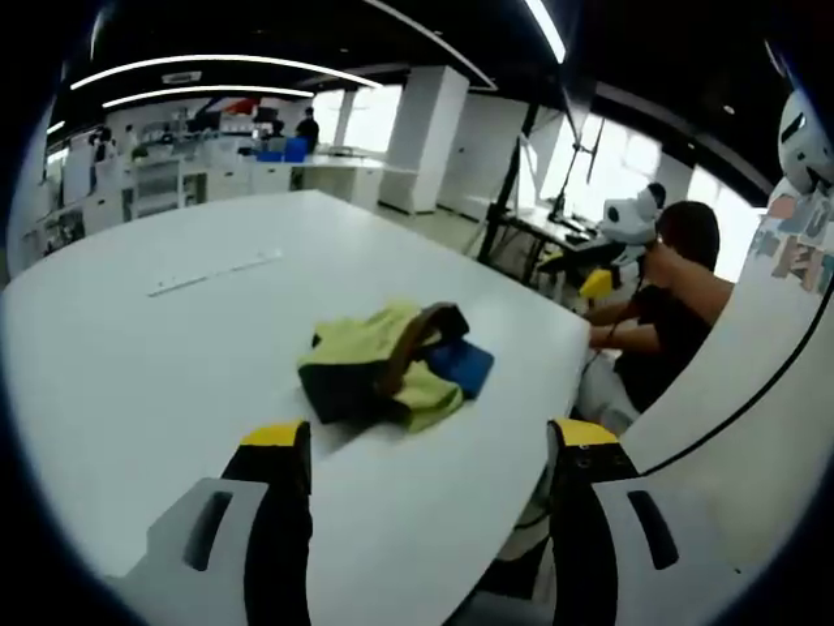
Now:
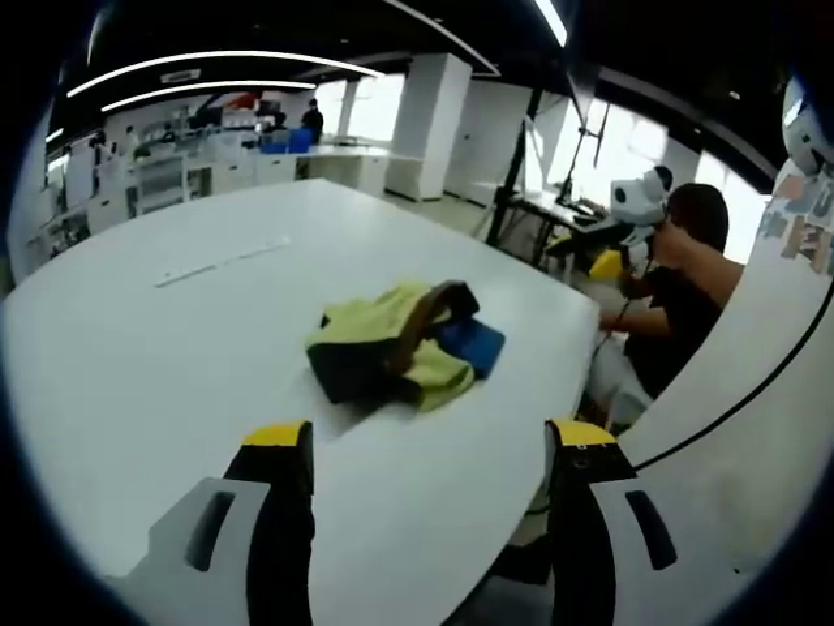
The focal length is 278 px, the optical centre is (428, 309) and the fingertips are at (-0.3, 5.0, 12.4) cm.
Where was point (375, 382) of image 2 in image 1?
[365, 404]
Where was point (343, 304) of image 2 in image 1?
[335, 322]
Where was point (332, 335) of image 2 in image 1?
[323, 356]
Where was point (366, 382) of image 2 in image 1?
[356, 403]
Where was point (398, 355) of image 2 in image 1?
[387, 377]
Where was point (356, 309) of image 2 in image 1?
[347, 329]
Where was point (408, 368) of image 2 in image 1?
[398, 390]
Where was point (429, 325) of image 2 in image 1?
[419, 347]
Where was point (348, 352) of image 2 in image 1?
[339, 373]
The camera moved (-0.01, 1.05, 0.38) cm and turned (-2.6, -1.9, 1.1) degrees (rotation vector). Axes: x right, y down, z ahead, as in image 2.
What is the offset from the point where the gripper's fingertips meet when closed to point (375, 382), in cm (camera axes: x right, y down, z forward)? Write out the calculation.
Match in image 1: (365, 404)
Lens distortion: small
Without the rotation = (365, 404) rotated by (2.6, 1.9, -1.1) degrees = (377, 391)
Shift in y = 391 - 382 = 9 px, too small to triangulate
Depth by eye ~ 25.0 cm
Right of the camera ~ -4.9 cm
Down from the camera ~ 6.9 cm
From the fingertips = (right, down, depth) - fingertips = (-4.9, 6.9, 25.0) - (-0.3, 5.0, 12.4) = (-4.6, 1.9, 12.6) cm
Between the fingers? no
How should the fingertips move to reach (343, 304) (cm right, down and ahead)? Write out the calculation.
Match in image 1: (335, 322)
Lens distortion: small
Without the rotation = (335, 322) rotated by (2.6, 1.9, -1.1) degrees = (345, 311)
Shift in y = 311 - 304 = 7 px, too small to triangulate
Depth by eye ~ 34.8 cm
Right of the camera ~ -11.0 cm
Down from the camera ~ -0.6 cm
From the fingertips = (right, down, depth) - fingertips = (-11.0, -0.6, 34.8) - (-0.3, 5.0, 12.4) = (-10.7, -5.6, 22.4) cm
Between the fingers? no
